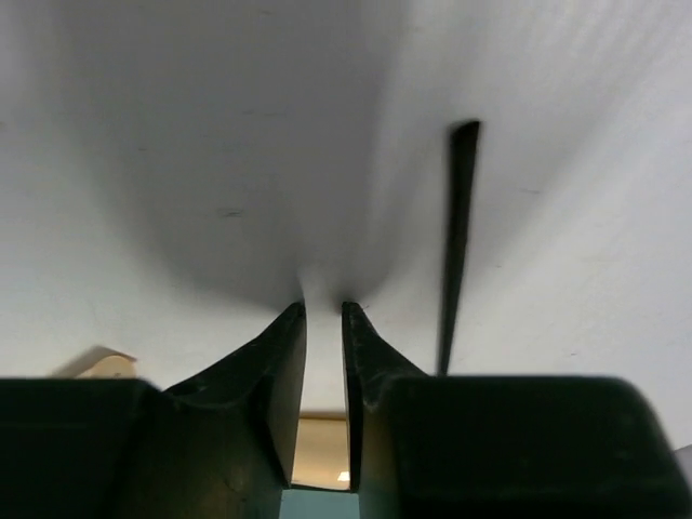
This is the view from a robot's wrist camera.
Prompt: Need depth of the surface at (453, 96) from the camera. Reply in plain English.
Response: That's 89mm.

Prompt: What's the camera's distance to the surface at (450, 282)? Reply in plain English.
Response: Close to 139mm.

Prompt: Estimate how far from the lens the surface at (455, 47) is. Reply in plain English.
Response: It's 81mm away.

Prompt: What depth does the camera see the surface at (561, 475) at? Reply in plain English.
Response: The camera is 29mm from the surface at (561, 475).

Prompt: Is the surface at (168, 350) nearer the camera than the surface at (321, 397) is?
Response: yes

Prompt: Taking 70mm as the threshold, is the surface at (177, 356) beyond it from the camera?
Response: yes

